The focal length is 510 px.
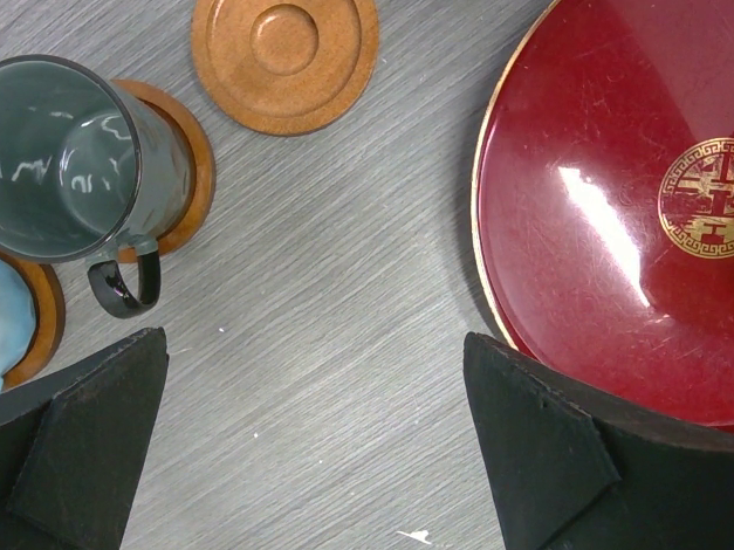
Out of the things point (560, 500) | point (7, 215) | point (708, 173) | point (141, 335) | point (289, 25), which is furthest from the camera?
point (708, 173)

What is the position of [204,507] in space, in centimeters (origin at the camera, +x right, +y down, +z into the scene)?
(-11.0, 15.7, 32.9)

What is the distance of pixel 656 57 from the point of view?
0.305 meters

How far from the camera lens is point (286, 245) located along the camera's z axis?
311 mm

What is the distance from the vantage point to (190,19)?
0.294 metres

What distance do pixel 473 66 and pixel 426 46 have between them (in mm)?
30

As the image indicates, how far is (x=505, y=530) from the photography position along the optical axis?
4.68 inches

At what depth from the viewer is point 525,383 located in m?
0.107

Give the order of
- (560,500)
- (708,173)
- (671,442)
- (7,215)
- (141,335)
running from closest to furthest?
(671,442) < (560,500) < (141,335) < (7,215) < (708,173)

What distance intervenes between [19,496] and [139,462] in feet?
0.178

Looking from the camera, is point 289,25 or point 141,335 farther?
point 289,25

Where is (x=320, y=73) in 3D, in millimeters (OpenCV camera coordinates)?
(-28, -117, 293)

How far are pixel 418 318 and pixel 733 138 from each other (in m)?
0.209

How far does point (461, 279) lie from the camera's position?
318 millimetres

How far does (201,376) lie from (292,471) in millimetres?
86

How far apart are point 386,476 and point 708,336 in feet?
0.711

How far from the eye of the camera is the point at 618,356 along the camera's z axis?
0.324 meters

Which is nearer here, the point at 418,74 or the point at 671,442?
the point at 671,442

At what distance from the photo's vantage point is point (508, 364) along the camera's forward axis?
11.7 centimetres

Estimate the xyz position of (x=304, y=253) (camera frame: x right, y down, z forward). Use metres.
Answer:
(-0.039, -0.013, 0.313)

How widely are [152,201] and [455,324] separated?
192 mm

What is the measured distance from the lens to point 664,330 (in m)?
0.324

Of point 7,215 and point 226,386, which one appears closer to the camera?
point 7,215
